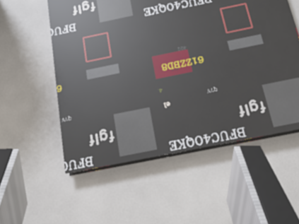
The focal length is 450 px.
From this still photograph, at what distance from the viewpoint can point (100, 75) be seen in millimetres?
270

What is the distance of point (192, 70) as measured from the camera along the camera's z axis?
0.867ft

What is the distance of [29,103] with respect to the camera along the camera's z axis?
0.280 metres

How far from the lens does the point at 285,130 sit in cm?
24.8

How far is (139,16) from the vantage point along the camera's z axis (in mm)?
279

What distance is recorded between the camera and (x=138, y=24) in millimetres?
277

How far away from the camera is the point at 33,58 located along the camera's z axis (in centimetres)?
28.9

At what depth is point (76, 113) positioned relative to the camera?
10.41 inches

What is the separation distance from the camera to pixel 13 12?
301mm
